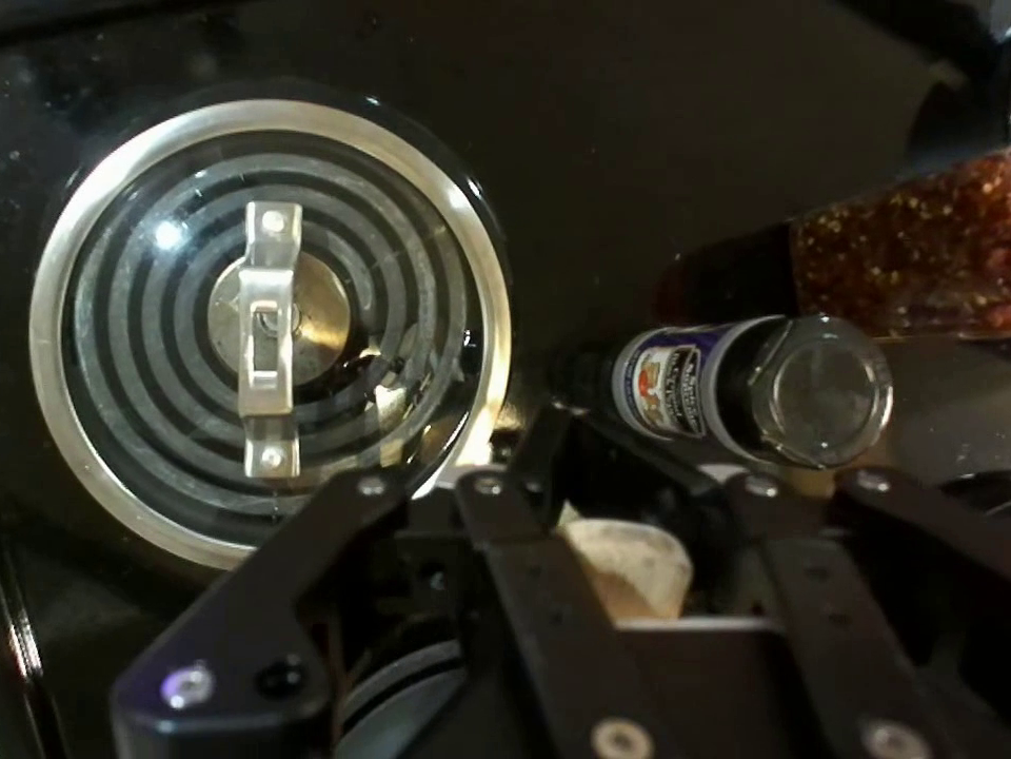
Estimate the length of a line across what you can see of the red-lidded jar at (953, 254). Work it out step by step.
Physical size ≈ 5.3 cm
Endpoints: (945, 172), (962, 335)
Size in the image = √((962 - 945)² + (335 - 172)²) = 164 px
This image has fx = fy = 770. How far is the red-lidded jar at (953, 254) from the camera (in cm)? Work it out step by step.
Distance = focal length · physical size / size in the image = 770 · 5.3 / 164 = 24.9 cm
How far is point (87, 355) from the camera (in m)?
0.290
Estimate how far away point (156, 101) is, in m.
0.300
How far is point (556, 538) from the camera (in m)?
0.105
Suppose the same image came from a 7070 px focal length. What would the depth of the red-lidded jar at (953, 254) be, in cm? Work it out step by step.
Distance = focal length · physical size / size in the image = 7070 · 5.3 / 164 = 228.5 cm
